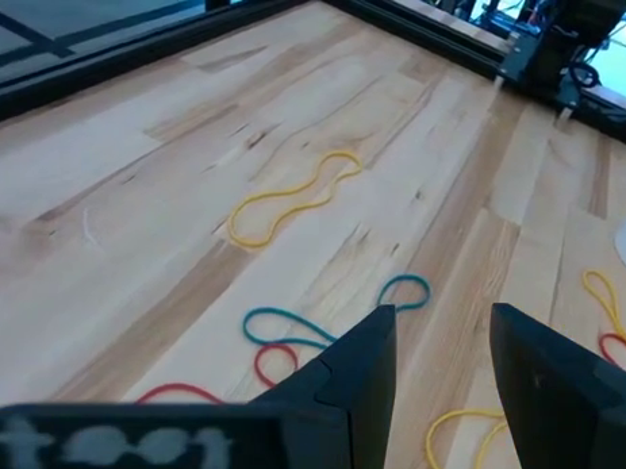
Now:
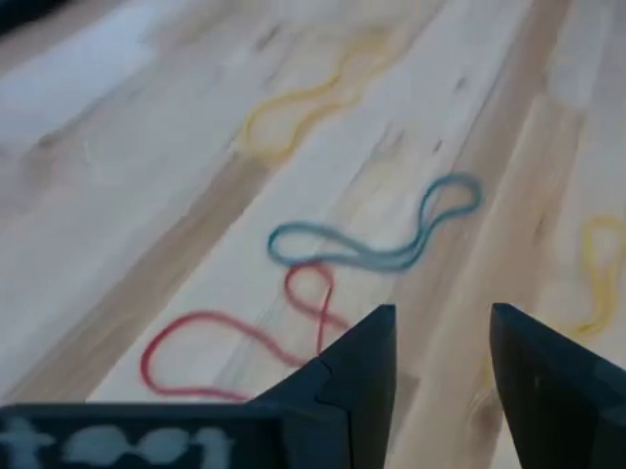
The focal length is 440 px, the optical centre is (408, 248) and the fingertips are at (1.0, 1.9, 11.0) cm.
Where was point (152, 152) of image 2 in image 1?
[145, 231]
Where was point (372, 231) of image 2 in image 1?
[335, 319]
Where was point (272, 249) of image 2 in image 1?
[246, 329]
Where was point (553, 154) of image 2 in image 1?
[491, 262]
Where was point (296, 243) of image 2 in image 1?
[268, 326]
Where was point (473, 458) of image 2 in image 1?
out of view
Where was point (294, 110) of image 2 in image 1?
[274, 205]
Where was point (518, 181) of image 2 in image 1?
[461, 284]
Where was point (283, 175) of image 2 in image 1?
[260, 263]
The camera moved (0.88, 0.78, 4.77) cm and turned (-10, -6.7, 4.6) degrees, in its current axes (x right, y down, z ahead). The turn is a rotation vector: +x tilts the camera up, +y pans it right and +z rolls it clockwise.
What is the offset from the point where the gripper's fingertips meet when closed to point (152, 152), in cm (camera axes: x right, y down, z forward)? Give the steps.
Same point in image 1: (145, 231)
Lens distortion: small
Corrected for the turn = (145, 231) rotated by (10, 6.7, -4.6) degrees = (203, 175)
Disparity in x = 203 - 152 = 51 px
Pixels from centre = 203 - 408 = -205 px
Depth = (focal length · move right - pixels from centre · move ahead) / disparity = (440 · 0.88 - (-205) · 4.77) / 51 = (387.2 - (-977.85)) / 51 = 1365.05 / 51 = 26.8 cm
Right of the camera ≈ -15.9 cm
Down from the camera ≈ -5.9 cm
From the fingertips = (right, down, depth) - fingertips = (-15.9, -5.9, 26.8) - (1.0, 1.9, 11.0) = (-16.9, -7.8, 15.8) cm
If I closed now, would that point be between the fingertips? no
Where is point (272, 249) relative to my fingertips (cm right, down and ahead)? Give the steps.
Same point in image 1: (246, 329)
Lens distortion: small
Corrected for the turn = (246, 329) rotated by (10, 6.7, -4.6) degrees = (308, 260)
Disparity in x = 308 - 272 = 36 px
Pixels from centre = 308 - 408 = -100 px
Depth = (focal length · move right - pixels from centre · move ahead) / disparity = (440 · 0.88 - (-100) · 4.77) / 36 = (387.2 - (-477)) / 36 = 864.2 / 36 = 24.0 cm
Right of the camera = (x - centre x) · depth / focal length = (272 - 408) · 24.0 / 440 = -7.4 cm
Down from the camera = (y - centre y) · depth / focal length = (249 - 248) · 24.0 / 440 = 0.1 cm
From the fingertips = (right, down, depth) - fingertips = (-7.4, 0.1, 24.0) - (1.0, 1.9, 11.0) = (-8.4, -1.8, 13.0) cm
If I closed now, would that point be between the fingertips? no
